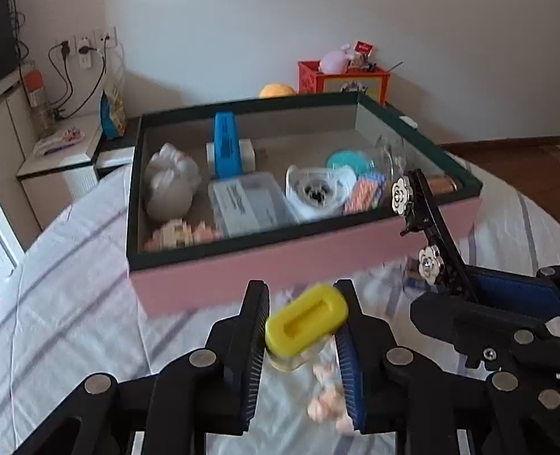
Is it the spot at (x=120, y=53) or the yellow plastic case @ (x=306, y=320) that's closer to the camera?
Answer:
the yellow plastic case @ (x=306, y=320)
Is it the pink box @ (x=305, y=265) or the spot at (x=248, y=5) that's closer to the camera?
Answer:
the pink box @ (x=305, y=265)
Is it the spot at (x=265, y=329) or the blue bar @ (x=226, y=143) that's closer to the camera?
Answer:
the spot at (x=265, y=329)
Is it the spot at (x=418, y=108) or the spot at (x=426, y=269) that's closer to the camera?
Answer:
the spot at (x=426, y=269)
Is it the spot at (x=533, y=435) or the spot at (x=547, y=218) that's closer to the camera?
Answer:
the spot at (x=533, y=435)
How far off is the pink box @ (x=305, y=265) from the blue bar @ (x=226, y=143)?
Answer:
about 16.3 cm
